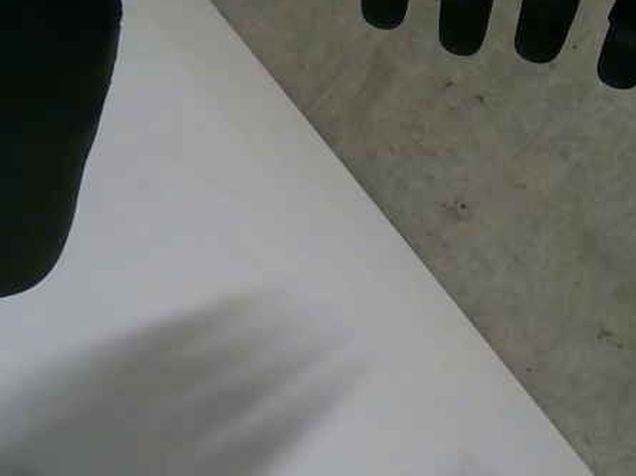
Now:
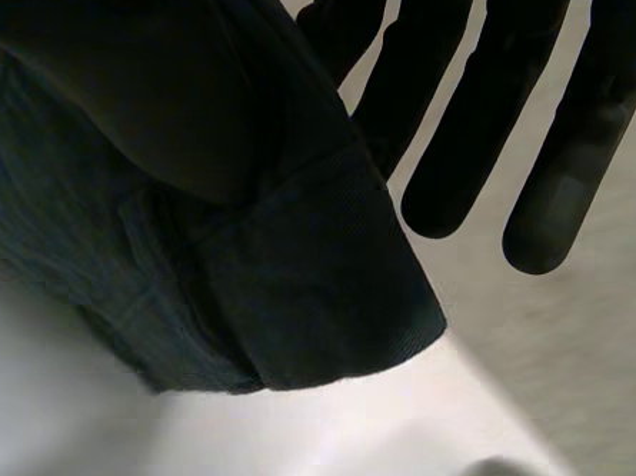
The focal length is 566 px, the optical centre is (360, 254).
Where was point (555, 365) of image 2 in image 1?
[628, 397]
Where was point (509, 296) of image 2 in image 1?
[574, 310]
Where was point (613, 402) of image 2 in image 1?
out of view
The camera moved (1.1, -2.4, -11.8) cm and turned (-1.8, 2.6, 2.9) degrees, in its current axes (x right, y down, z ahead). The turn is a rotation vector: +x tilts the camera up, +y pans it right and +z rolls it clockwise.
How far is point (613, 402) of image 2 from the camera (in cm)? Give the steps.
Match in image 1: out of view, so can't triangulate
Depth by eye ≈ 70.8 cm
